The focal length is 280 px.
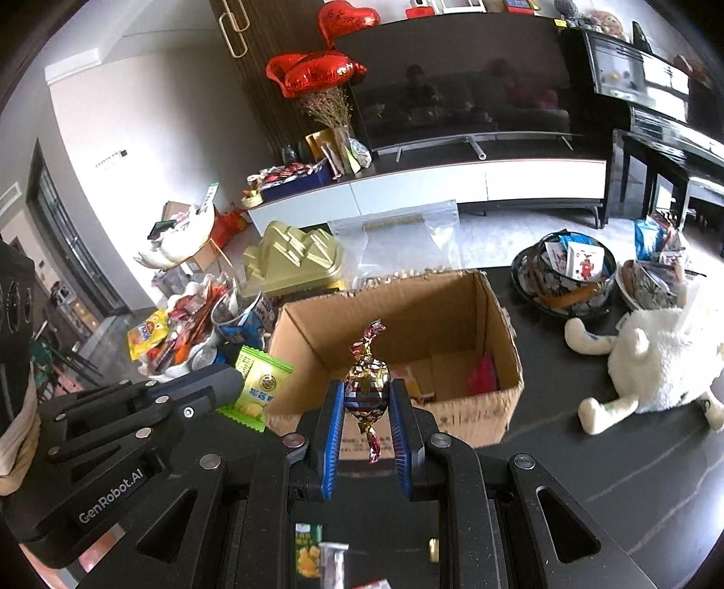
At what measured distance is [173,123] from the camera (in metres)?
1.688

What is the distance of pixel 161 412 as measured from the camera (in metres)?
0.084

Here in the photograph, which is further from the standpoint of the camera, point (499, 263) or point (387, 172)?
point (387, 172)

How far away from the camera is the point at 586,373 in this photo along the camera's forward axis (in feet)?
0.961

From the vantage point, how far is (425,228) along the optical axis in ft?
1.304

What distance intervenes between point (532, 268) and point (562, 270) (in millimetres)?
69

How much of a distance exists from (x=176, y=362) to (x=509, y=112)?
1674 millimetres

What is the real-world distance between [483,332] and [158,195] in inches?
101.54

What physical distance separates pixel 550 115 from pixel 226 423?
182.1 cm

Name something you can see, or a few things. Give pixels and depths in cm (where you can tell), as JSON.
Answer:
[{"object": "green snack packet", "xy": [260, 387], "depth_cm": 14.2}, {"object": "desk", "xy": [588, 475]}, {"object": "foil-wrapped candy", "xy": [366, 385], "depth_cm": 11.8}]

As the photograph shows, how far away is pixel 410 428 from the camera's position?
0.084m

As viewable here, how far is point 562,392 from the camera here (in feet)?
0.956

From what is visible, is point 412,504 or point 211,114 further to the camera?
point 211,114

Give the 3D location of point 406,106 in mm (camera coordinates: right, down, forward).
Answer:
(203, -1055, 1139)

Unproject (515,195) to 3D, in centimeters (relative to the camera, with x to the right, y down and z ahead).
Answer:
(70.4, -55.2, 110.1)

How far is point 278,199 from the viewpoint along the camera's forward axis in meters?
1.377

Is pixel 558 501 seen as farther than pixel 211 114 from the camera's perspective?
No

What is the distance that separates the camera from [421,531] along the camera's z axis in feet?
0.765
